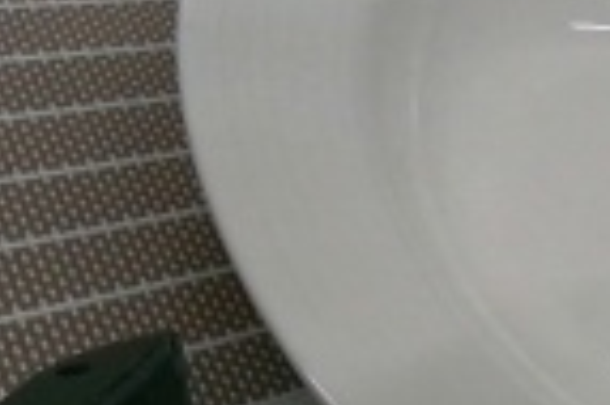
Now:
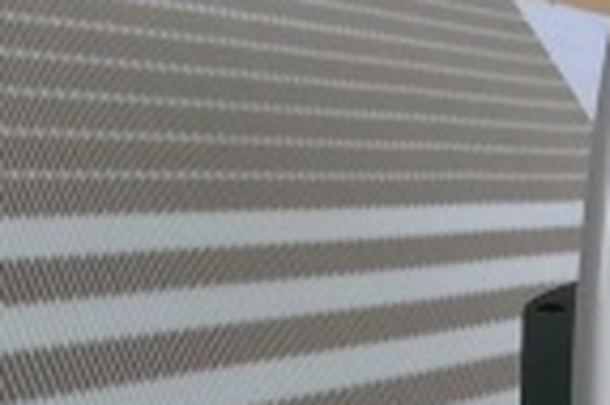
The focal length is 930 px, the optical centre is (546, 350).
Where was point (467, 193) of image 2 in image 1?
out of view
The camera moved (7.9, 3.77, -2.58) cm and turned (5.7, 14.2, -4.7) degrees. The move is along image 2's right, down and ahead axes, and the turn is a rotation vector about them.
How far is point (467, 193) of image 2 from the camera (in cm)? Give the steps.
In image 1: out of view, so can't triangulate
Depth ≈ 32.1 cm
